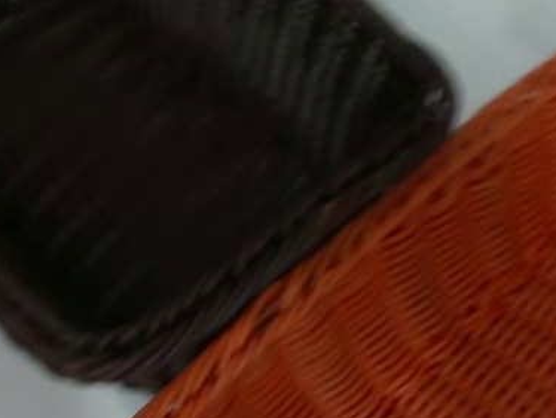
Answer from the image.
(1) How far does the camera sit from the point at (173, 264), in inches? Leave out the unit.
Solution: 17.0
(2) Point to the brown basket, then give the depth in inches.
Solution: (104, 145), 18.4 inches
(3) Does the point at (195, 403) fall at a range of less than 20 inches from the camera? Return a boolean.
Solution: True
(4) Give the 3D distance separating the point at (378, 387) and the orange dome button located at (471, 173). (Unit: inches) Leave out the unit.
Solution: Not visible
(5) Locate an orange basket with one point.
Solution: (519, 353)
